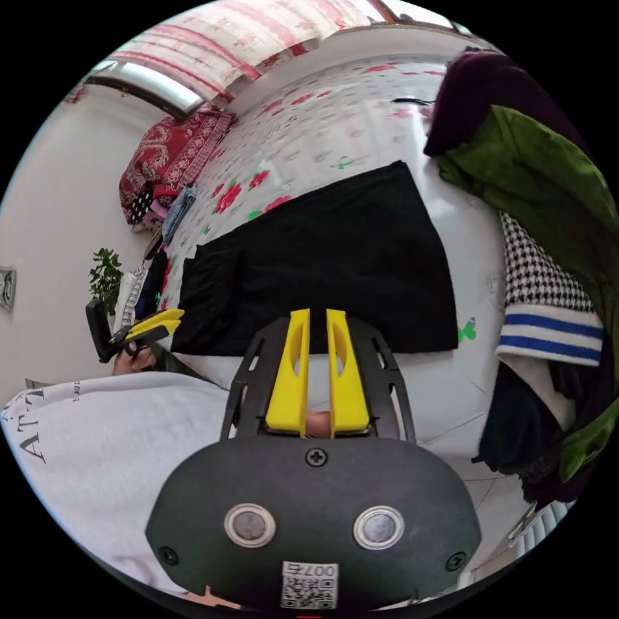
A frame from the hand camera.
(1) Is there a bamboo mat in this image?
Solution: no
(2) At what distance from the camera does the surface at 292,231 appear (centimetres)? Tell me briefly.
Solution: Roughly 39.2 cm from the viewpoint.
